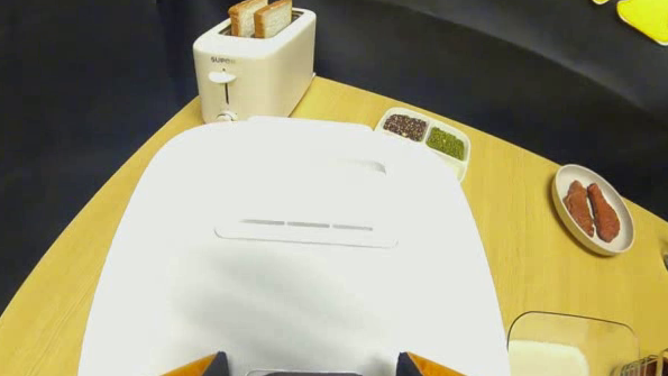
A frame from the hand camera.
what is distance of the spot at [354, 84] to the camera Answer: The camera's distance to the spot at [354, 84] comes out to 0.690 m.
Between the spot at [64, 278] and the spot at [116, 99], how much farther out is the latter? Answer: The spot at [116, 99] is farther from the camera than the spot at [64, 278] by 0.363 m.
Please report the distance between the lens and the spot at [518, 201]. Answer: In this image, the depth of the spot at [518, 201] is roughly 0.477 m.
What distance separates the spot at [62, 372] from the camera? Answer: The picture puts the spot at [62, 372] at a depth of 0.234 m.
